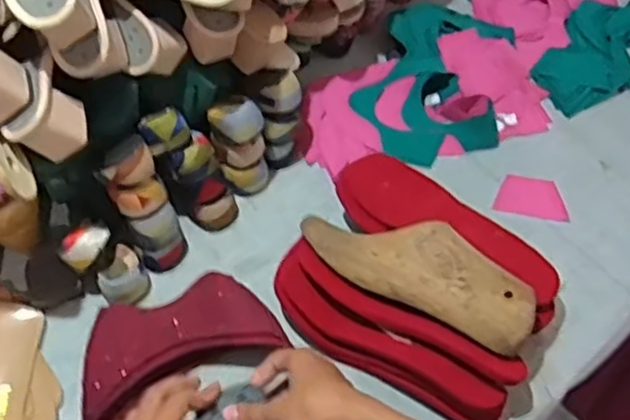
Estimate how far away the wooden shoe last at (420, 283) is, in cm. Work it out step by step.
Endpoints: (302, 220), (533, 333)
Physical size ~ 24.6 cm
Size in pixels = sqrt((533 - 302)**2 + (333 - 220)**2) = 257 px
Focal length ~ 700 px
Distance = focal length * physical size / size in pixels = 700 * 24.6 / 257 = 67.0 cm
